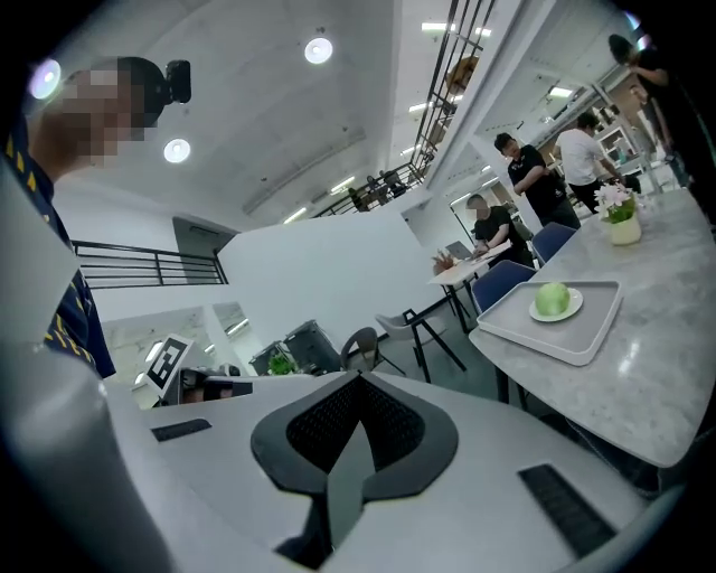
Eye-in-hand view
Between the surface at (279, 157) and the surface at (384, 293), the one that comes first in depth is the surface at (384, 293).
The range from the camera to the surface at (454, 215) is 5.59 meters.
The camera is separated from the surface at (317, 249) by 3.19 meters.
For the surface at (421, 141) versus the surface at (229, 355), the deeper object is the surface at (421, 141).
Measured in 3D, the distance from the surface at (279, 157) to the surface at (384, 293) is 5.59 meters.
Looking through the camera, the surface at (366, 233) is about 3.17 meters away.
